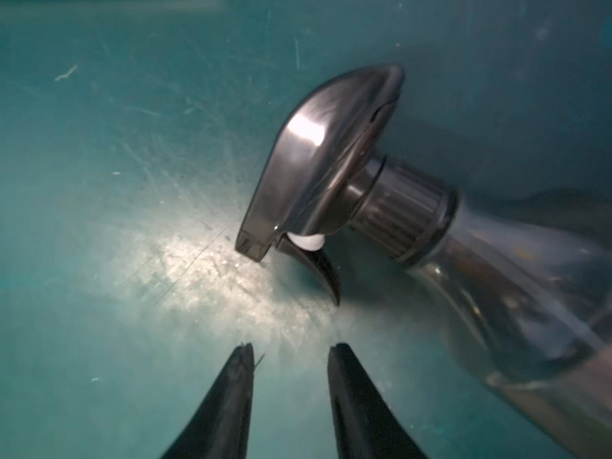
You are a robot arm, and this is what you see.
Q1. What's the distance from my viewpoint to the spot at pixel (67,202)? Roughly is fine.
A1. 12 cm or so.

Q2. Range to the spot at pixel (174,285)? Roughly is fine.
A2. Roughly 13 cm.

Q3. Estimate depth: the spot at pixel (195,194). Roughly is fine.
A3. Somewhere near 12 cm.

Q4. Please compute the straight-line distance between the spot at pixel (195,194) and the spot at pixel (502,106). Roughly is fine.
A4. Estimated: 15 cm.

Q5. What's the depth of the spot at pixel (58,235) in this frame? Roughly is fine.
A5. 13 cm, roughly.

Q6. Figure out whether the spot at pixel (307,400) or the spot at pixel (478,146) is nearer the camera.
A6. The spot at pixel (478,146) is the nearer one.

Q7. The spot at pixel (502,106) is less than 7 cm from camera, true?
A7. no

